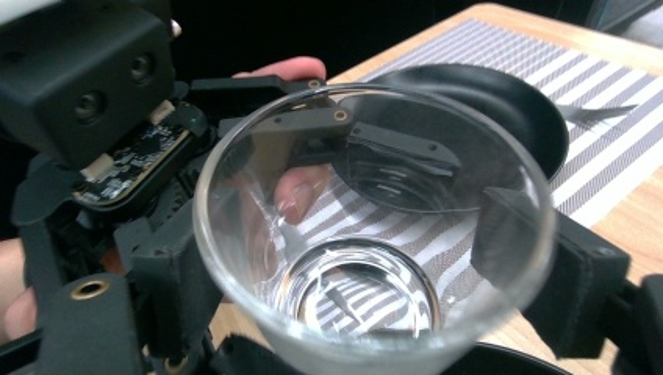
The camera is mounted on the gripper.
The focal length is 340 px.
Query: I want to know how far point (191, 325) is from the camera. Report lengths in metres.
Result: 0.065
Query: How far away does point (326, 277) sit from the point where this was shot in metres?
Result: 0.111
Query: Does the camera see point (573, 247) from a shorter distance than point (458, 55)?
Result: Yes
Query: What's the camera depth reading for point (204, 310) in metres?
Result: 0.070
